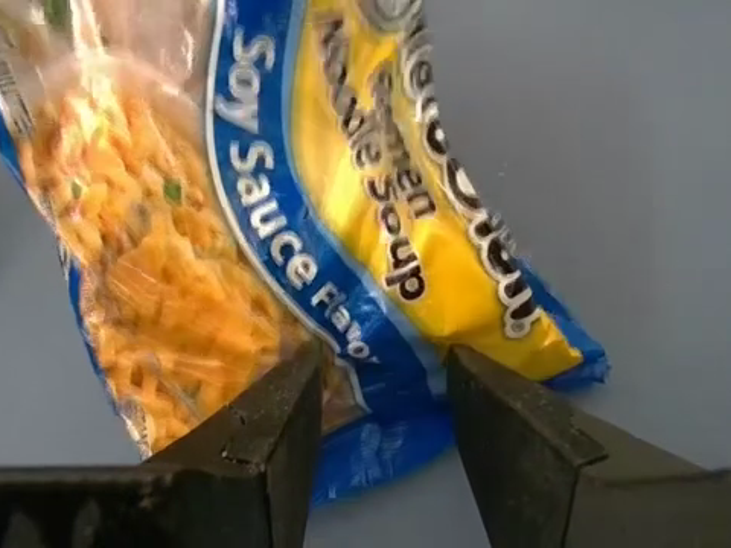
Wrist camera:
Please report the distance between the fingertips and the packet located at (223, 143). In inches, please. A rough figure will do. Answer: 2 inches
